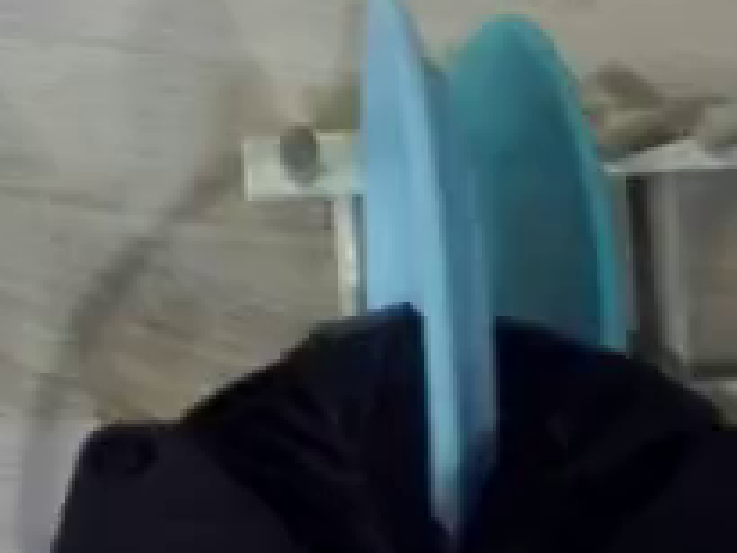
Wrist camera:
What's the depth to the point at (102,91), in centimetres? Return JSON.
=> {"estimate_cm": 32}
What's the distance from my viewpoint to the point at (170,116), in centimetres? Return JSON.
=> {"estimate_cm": 32}
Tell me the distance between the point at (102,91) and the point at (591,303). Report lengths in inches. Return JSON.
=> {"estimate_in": 6}
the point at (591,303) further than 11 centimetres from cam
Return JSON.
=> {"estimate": true}
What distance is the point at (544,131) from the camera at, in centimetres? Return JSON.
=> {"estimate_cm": 23}
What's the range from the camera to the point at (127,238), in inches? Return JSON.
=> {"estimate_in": 13}
